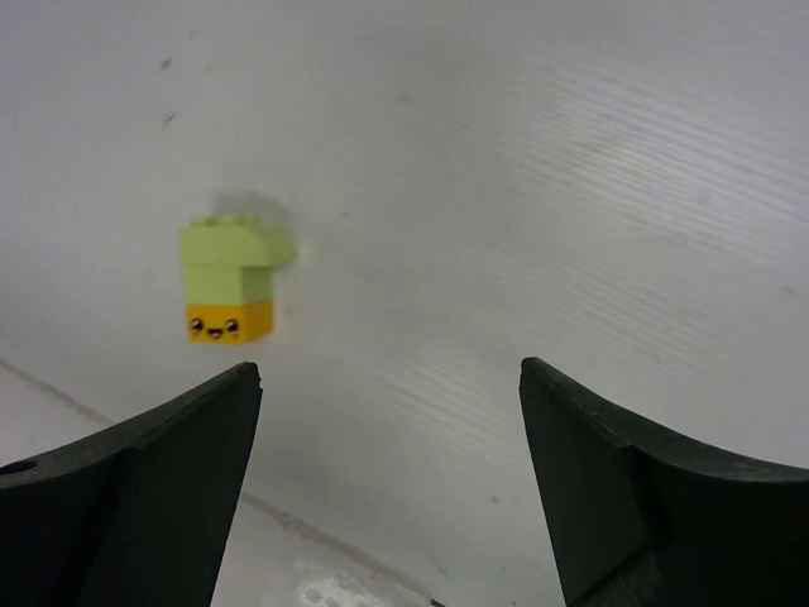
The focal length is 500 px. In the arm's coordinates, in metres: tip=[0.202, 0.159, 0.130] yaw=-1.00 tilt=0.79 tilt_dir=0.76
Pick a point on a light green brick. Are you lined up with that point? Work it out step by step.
Light green brick: pixel (211, 285)
Where the gripper would land if lowered vertically: (436, 323)
Offset right in the picture ≈ -0.104 m
Offset up in the picture ≈ 0.022 m
Picture right, in the arm's axes = (cos(yaw), sin(yaw)) = (cos(-1.00), sin(-1.00)) = (0.540, -0.841)
Picture up, in the arm's axes = (-sin(yaw), cos(yaw)) = (0.841, 0.540)
Move = offset right × picture right + offset up × picture up = -0.104 × (0.540, -0.841) + 0.022 × (0.841, 0.540) = (-0.038, 0.099) m
Goal = tip + move = (0.202, 0.159) + (-0.038, 0.099) = (0.164, 0.258) m
Length of the move = √((-0.038)² + 0.099²) = 0.106 m
Lined up (within 0.02 m)? 0.106 ≥ 0.02, so no
